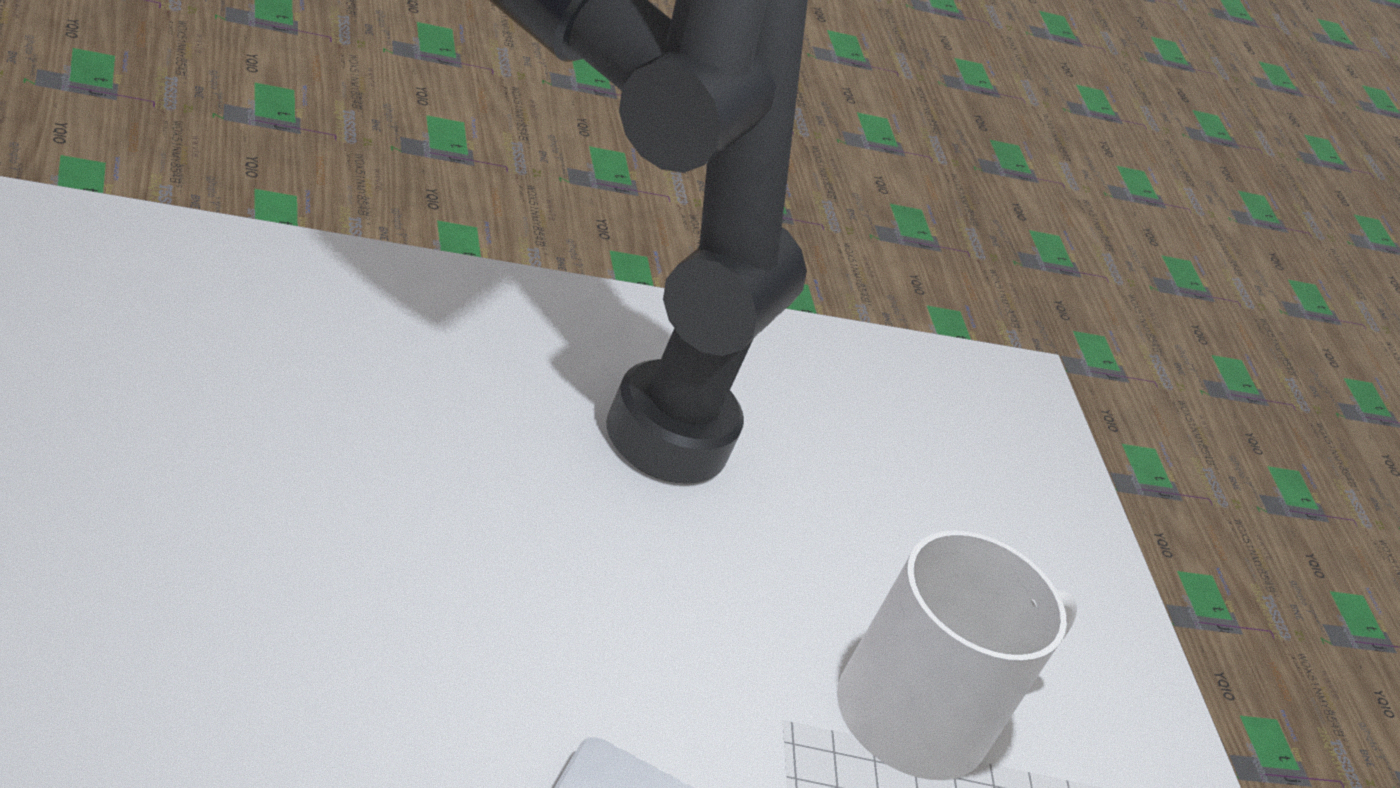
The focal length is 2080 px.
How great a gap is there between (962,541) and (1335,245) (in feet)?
8.03

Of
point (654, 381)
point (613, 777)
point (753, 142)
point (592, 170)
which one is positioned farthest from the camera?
point (592, 170)

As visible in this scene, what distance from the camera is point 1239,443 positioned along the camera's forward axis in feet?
9.24

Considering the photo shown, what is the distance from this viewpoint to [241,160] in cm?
254.4

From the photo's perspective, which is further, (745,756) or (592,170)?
(592,170)

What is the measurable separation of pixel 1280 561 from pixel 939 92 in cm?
99.8

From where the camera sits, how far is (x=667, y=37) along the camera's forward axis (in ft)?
3.36

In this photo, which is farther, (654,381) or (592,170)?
(592,170)

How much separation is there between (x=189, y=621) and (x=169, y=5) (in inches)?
75.36

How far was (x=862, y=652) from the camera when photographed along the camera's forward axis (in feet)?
3.52

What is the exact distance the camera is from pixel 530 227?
2641 millimetres

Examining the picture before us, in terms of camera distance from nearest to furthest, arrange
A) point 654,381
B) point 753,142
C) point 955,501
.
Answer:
point 753,142
point 654,381
point 955,501

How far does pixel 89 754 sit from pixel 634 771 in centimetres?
25.1

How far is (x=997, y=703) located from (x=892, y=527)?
19.4 centimetres

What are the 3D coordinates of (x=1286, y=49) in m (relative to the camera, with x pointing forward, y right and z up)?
(3.846, 1.085, 0.638)

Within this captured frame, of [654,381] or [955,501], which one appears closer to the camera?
[654,381]

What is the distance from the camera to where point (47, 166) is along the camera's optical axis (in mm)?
2412

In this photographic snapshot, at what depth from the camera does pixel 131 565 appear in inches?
39.37

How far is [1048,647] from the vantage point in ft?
3.38

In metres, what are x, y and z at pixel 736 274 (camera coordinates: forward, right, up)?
(1.087, 0.019, 0.062)

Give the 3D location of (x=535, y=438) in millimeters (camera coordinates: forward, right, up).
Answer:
(1166, -92, -25)

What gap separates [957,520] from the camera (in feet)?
4.06

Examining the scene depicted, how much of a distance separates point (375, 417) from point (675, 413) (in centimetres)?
16.5
